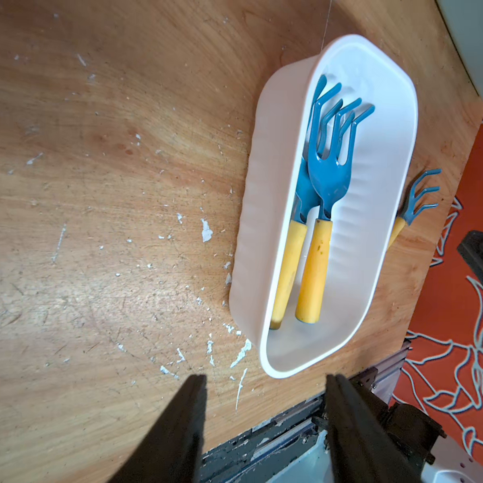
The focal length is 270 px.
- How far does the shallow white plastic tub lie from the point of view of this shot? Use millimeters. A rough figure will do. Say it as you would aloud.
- two hundred one millimetres
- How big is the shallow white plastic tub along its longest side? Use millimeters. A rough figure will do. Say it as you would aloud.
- two hundred forty millimetres
